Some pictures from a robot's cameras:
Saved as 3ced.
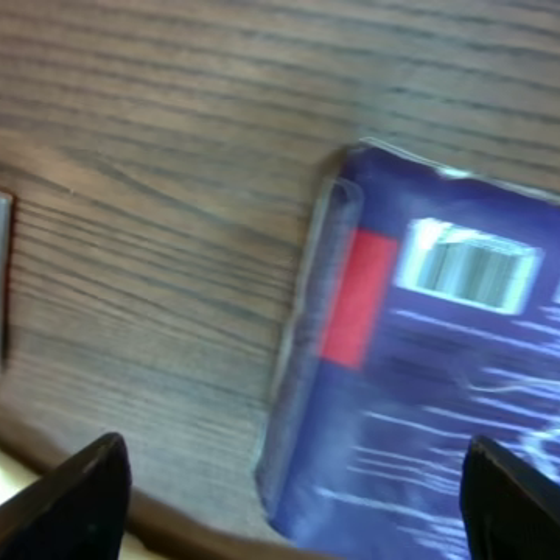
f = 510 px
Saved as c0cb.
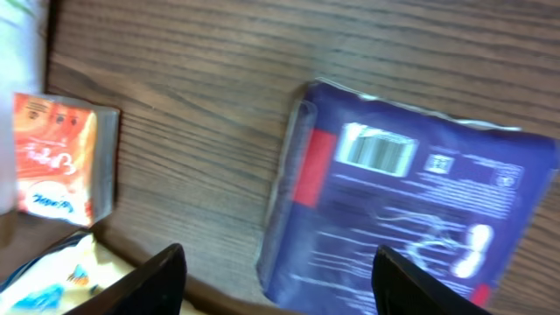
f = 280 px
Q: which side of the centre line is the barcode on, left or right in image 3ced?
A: right
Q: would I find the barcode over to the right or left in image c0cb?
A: right
